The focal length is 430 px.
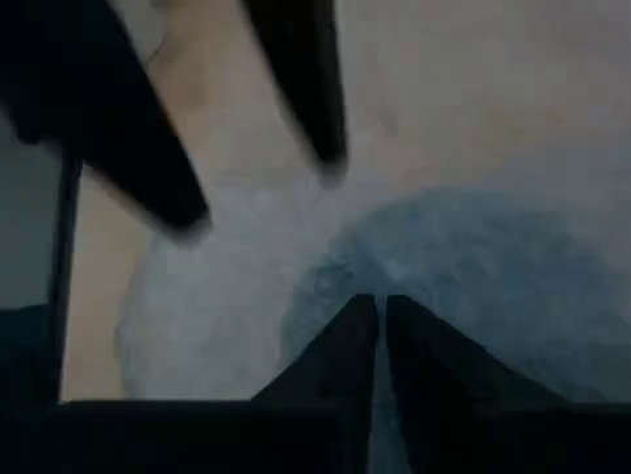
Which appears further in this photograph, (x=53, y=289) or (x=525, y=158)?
(x=53, y=289)

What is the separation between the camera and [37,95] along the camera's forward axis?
79 millimetres

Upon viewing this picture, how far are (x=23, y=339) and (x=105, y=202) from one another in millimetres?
108

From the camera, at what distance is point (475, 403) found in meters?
0.055

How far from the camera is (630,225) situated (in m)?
0.179

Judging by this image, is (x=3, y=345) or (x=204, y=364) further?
(x=3, y=345)

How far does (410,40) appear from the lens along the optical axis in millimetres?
273

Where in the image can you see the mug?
(480, 290)

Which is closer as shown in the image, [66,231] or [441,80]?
[441,80]

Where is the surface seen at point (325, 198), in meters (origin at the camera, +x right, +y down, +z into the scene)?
(0.006, -0.022, 0.242)

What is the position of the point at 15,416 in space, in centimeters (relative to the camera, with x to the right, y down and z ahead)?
(-18.4, 11.0, 26.8)

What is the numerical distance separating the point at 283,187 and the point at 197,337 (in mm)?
99

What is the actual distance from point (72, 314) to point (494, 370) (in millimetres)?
298

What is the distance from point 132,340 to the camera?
26.3 cm

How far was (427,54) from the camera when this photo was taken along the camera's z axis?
26.3cm

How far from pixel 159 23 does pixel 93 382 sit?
0.297 m

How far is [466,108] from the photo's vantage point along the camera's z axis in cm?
23.8

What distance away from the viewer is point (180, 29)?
373 mm
